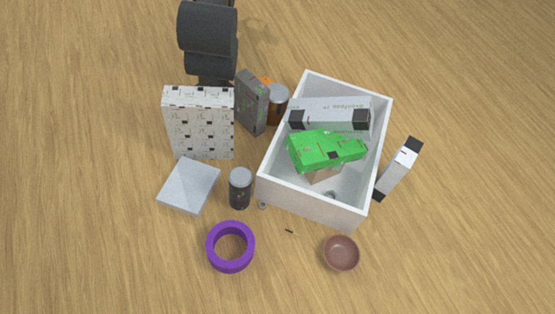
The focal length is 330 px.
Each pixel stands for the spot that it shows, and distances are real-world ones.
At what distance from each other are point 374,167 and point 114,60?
0.856 metres

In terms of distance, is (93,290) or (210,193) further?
(210,193)

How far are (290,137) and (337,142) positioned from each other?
11.9cm

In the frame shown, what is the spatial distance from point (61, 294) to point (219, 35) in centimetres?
63.3

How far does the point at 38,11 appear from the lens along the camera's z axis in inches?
44.41

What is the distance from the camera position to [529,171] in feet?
3.268

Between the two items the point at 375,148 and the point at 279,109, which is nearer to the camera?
the point at 375,148

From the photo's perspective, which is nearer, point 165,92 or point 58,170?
point 165,92

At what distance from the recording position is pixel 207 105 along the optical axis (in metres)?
0.716

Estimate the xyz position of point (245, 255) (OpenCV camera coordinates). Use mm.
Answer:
(-70, 214, 718)

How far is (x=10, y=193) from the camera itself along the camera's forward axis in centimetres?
78.2

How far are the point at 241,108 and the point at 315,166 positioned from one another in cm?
27.5

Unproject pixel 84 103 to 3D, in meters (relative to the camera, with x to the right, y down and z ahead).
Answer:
(-0.550, -0.154, 0.945)

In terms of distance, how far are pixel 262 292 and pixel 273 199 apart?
212 mm

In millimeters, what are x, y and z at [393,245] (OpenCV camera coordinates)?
(286, 220, 820)

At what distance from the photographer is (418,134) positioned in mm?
1026

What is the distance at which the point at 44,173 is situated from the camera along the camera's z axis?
0.817m

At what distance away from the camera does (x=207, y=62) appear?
80.5cm

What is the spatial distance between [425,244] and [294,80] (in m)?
0.625

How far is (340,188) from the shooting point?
0.888 metres

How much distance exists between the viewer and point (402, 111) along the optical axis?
1.070 metres
